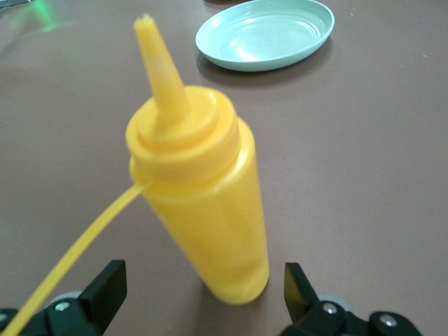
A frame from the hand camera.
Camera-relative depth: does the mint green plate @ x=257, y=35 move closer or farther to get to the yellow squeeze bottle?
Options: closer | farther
closer
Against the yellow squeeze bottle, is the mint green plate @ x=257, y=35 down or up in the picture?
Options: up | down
up
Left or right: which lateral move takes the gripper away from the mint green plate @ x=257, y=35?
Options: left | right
left
